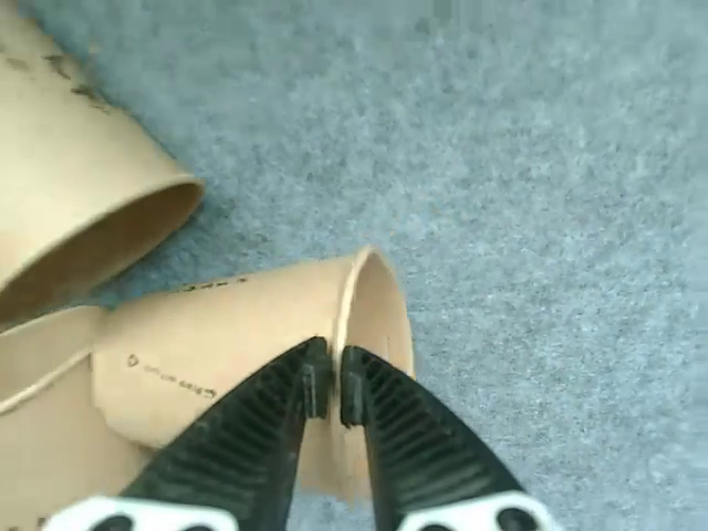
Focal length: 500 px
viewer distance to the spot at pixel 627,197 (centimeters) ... 18.2
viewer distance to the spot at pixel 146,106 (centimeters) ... 16.7
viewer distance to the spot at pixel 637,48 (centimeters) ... 16.5
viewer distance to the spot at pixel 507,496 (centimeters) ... 7.9
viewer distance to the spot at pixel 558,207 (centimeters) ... 18.3
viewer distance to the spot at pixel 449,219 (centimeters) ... 18.3
